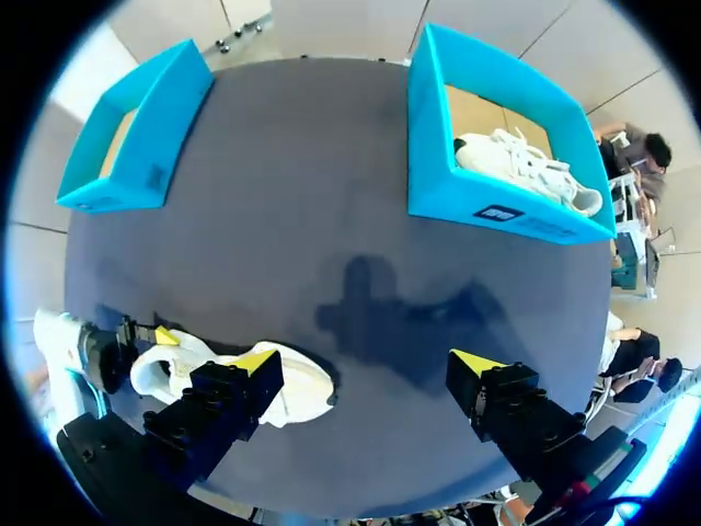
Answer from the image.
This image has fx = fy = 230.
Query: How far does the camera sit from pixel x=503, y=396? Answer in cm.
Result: I'd say 6.5 cm.
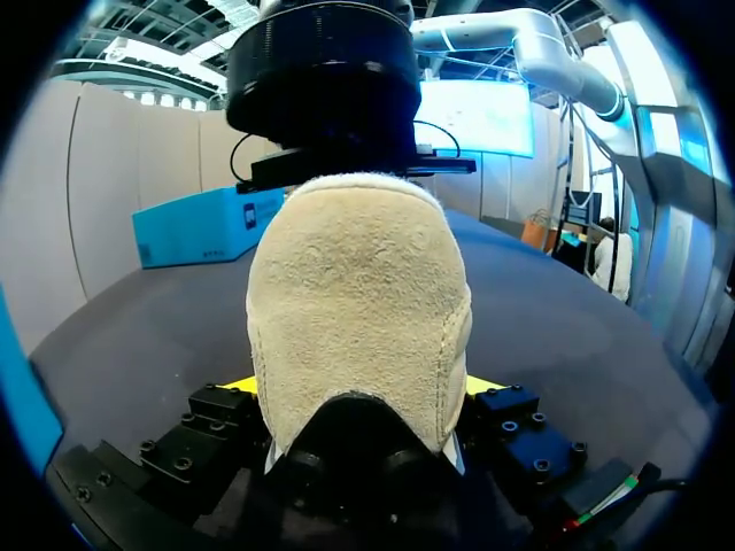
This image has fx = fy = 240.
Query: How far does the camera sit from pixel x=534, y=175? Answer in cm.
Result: I'd say 164.0 cm.
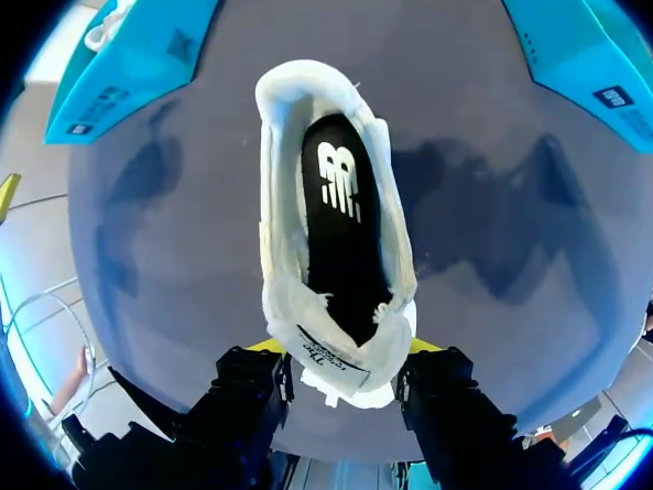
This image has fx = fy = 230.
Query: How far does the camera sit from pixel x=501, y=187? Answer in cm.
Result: I'd say 17.3 cm.
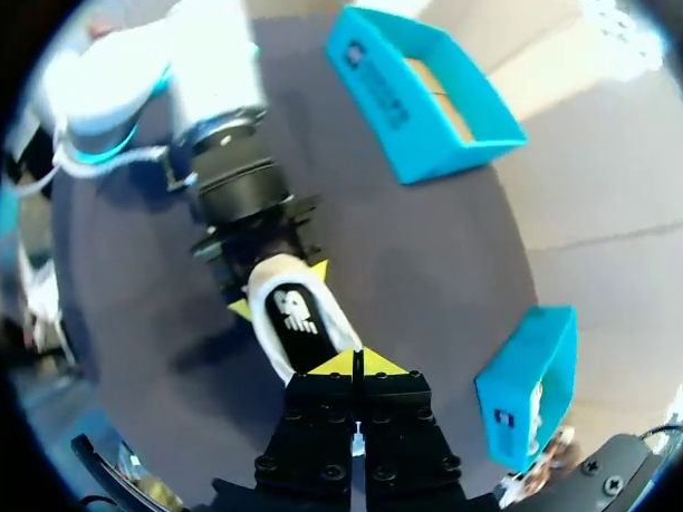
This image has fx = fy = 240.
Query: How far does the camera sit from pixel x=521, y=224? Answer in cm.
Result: I'd say 125.3 cm.
